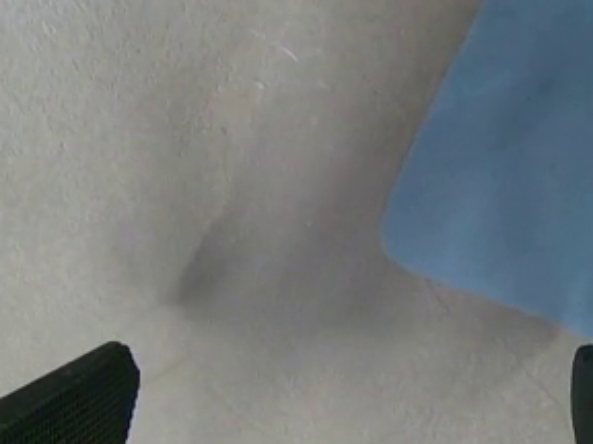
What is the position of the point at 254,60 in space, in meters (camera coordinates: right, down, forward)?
(-0.006, -0.026, 0.130)

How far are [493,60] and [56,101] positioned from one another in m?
0.07

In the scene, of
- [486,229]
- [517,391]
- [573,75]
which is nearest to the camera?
[573,75]

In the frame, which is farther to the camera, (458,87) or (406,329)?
(406,329)

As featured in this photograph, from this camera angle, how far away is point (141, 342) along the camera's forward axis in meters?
0.17

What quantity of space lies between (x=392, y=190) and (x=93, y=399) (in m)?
0.06

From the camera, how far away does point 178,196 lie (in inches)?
5.89

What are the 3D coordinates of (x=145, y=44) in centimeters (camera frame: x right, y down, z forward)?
(-2.4, -2.8, 13.2)

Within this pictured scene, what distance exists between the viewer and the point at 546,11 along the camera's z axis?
11.6cm

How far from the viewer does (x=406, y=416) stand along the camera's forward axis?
0.579ft

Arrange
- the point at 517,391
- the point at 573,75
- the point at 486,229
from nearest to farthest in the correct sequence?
the point at 573,75 < the point at 486,229 < the point at 517,391

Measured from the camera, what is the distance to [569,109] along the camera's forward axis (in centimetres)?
12.5

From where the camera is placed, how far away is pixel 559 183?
0.13 meters

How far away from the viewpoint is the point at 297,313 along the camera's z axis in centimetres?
16.3

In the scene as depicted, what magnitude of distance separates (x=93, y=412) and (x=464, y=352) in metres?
0.07

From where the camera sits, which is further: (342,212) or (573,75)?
(342,212)

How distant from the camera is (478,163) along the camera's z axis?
134mm

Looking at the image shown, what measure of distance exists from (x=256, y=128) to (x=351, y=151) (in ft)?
0.05

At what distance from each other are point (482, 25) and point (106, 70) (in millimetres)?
62

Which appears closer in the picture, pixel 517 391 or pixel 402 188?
pixel 402 188

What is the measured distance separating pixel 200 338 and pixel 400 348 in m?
0.04

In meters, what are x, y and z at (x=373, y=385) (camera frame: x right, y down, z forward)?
(0.017, 0.035, 0.172)

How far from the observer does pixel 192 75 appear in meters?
0.13
